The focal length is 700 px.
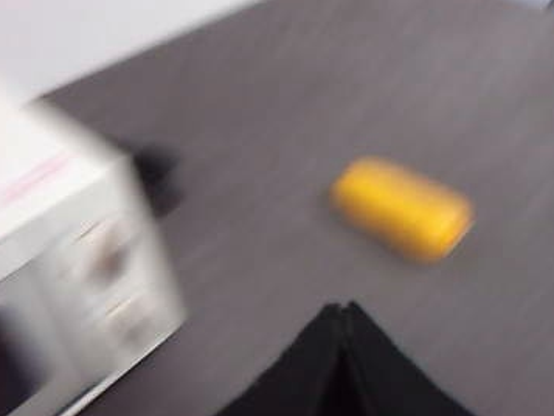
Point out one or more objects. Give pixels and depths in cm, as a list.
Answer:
- yellow corn cob (402,208): 61.7 cm

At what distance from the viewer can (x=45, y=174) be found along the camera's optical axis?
43.0 centimetres

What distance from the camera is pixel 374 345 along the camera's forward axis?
110mm

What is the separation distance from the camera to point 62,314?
45.0cm

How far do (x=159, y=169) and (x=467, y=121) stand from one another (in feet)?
1.102

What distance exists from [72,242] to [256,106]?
42.1 cm

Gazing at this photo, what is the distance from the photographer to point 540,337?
1.827 ft

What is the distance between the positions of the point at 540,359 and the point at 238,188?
32.8 centimetres

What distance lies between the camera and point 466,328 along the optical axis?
0.569m

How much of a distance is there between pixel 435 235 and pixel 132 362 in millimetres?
263

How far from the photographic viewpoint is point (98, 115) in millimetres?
814

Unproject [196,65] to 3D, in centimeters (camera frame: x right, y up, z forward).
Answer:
(-9.9, 17.6, 88.0)

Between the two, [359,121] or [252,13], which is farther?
[252,13]

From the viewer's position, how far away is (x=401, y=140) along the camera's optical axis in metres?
0.746

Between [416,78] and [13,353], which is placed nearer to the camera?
[13,353]

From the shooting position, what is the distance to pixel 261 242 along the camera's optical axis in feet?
2.152

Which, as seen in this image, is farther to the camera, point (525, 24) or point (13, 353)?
point (525, 24)

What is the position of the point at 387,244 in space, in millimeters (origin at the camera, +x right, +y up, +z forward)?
(101, -34, 641)
